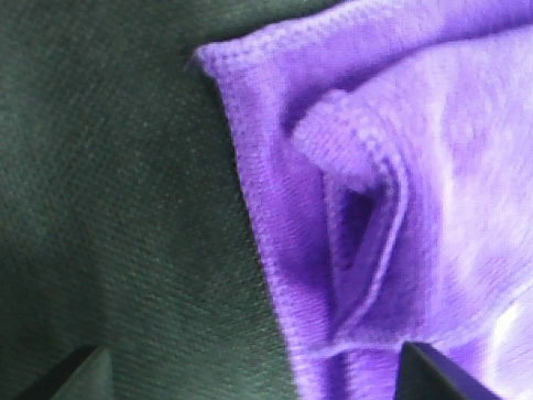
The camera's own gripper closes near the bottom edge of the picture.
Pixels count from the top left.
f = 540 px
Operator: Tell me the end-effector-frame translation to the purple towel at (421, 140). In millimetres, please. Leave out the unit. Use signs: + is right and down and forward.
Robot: [42, -48, 32]
